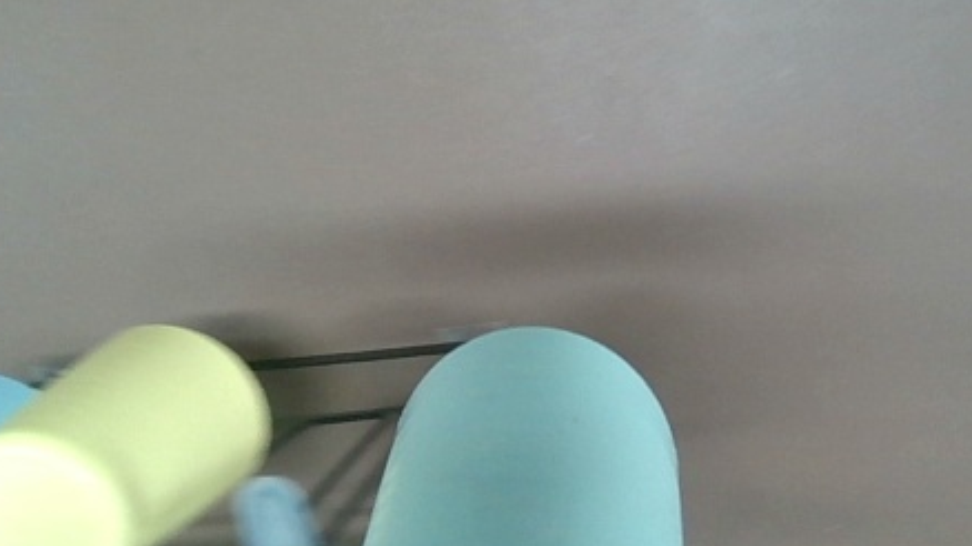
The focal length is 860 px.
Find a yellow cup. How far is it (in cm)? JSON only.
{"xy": [156, 427], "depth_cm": 28.5}
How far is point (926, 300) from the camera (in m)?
0.384
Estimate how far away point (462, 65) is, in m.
0.372
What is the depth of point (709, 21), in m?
0.362
